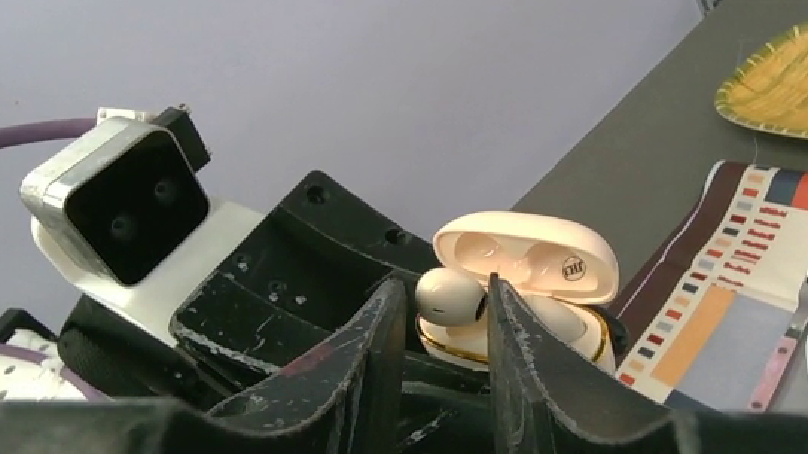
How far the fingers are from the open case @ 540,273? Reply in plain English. The open case @ 540,273 lies roughly 1.0 in from the fingertips.
